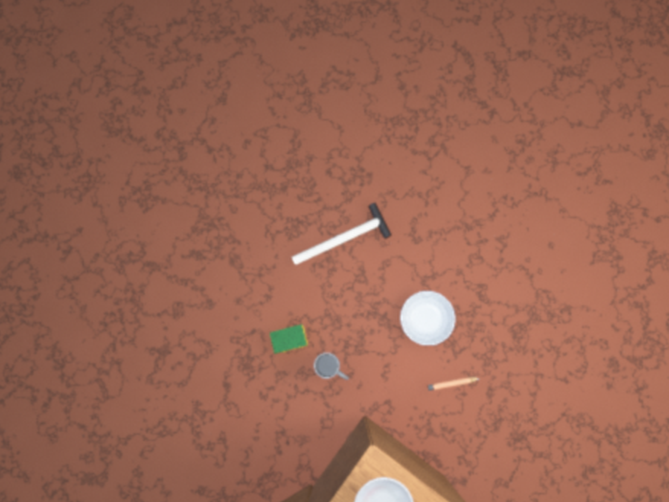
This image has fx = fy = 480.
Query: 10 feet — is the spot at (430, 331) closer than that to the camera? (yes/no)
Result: Yes.
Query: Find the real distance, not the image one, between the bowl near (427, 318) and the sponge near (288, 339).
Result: Roughly 1.3 feet.
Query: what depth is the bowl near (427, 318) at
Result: Roughly 4.6 feet.
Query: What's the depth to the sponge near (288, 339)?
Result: Roughly 4.5 feet.
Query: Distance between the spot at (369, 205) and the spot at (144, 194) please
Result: Roughly 2.2 feet.
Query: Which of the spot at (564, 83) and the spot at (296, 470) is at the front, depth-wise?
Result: The spot at (296, 470).
